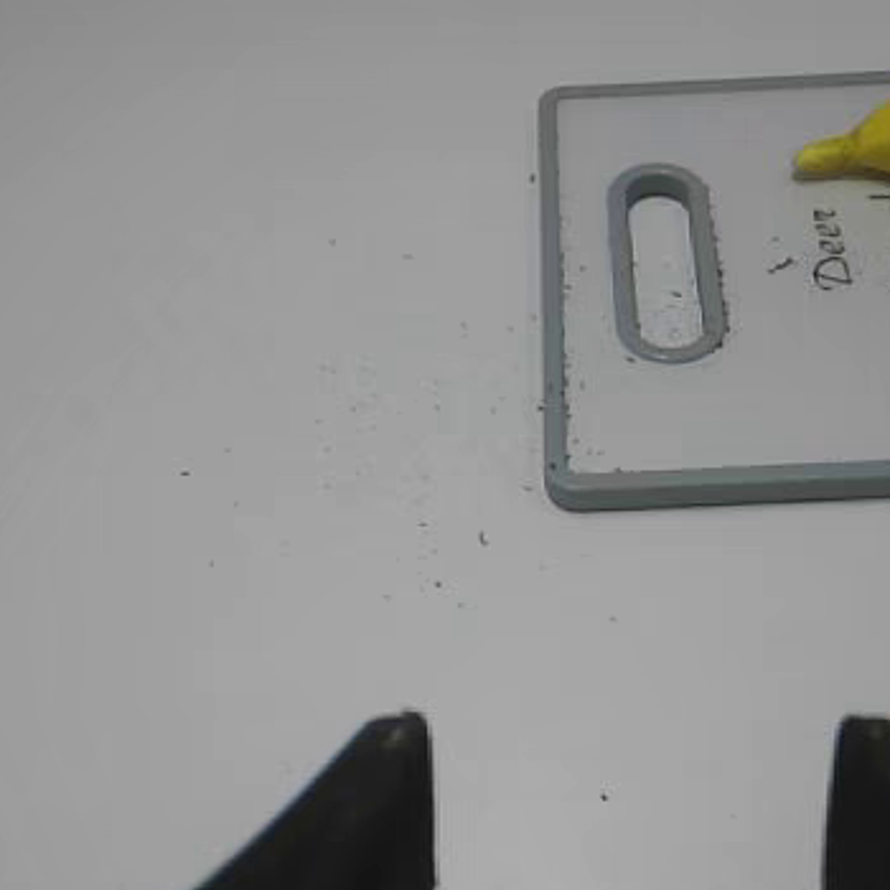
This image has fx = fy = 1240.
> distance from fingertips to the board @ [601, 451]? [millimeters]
304
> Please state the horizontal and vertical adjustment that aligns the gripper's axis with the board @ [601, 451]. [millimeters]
left 6, then down 66
